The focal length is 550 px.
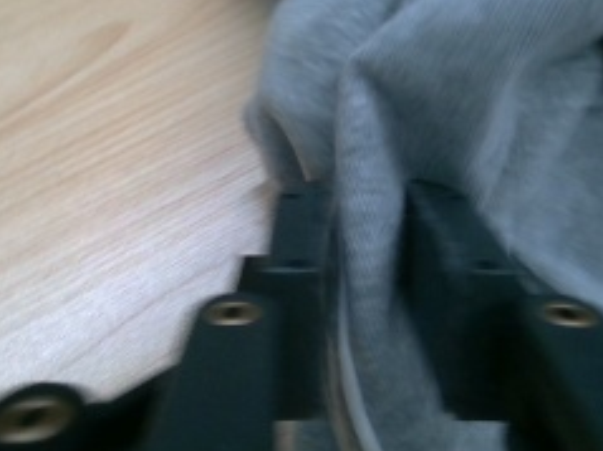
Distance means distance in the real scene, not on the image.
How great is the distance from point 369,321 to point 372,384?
0.011 meters

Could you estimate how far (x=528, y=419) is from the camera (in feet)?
0.215

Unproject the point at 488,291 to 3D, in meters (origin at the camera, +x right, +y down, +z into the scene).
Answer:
(0.025, 0.009, 0.074)

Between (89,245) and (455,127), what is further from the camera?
(89,245)

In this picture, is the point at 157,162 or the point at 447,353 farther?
the point at 157,162

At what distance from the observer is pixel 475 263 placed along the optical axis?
7.7 cm

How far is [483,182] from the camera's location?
0.333 ft

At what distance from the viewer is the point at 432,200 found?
0.310 feet

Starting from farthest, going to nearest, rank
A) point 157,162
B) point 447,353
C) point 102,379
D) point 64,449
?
point 157,162, point 102,379, point 447,353, point 64,449

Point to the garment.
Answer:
(558, 109)

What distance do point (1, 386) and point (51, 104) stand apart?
8.7cm

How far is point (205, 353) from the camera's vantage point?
0.063 meters

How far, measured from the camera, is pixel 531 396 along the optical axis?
0.209 feet

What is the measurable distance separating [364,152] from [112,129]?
106mm

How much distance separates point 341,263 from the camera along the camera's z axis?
0.094 metres

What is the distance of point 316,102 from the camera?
10.6 cm

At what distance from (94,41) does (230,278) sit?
100 mm

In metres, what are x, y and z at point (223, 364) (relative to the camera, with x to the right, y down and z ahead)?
(-0.009, 0.015, 0.062)
